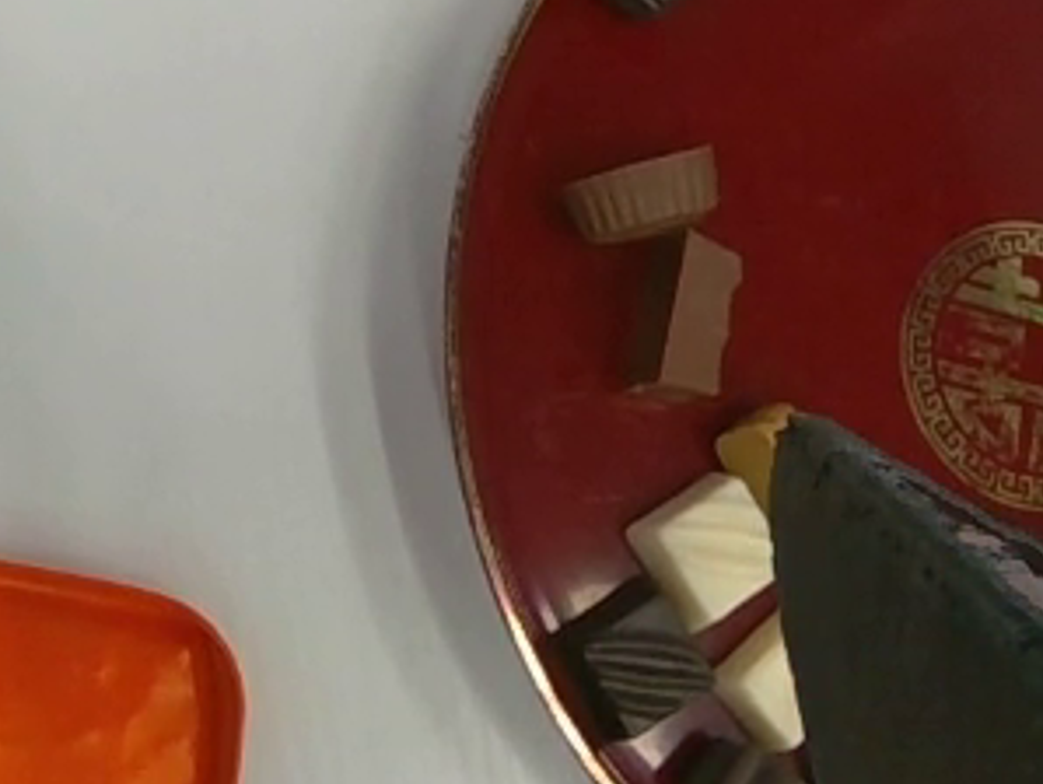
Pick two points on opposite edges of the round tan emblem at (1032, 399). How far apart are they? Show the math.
True size ≈ 6.9 cm
Opposite edges: (1032, 225), (1032, 509)
Size in the image = 509 - 225 = 284 px
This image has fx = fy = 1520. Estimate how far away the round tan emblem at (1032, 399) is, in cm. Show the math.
Distance = focal length · true size / size in the image = 1520 · 6.9 / 284 = 36.9 cm
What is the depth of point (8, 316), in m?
0.32
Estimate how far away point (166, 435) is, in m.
0.32
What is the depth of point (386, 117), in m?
0.35
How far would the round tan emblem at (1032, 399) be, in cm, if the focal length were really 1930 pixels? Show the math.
Distance = focal length · true size / size in the image = 1930 · 6.9 / 284 = 46.9 cm
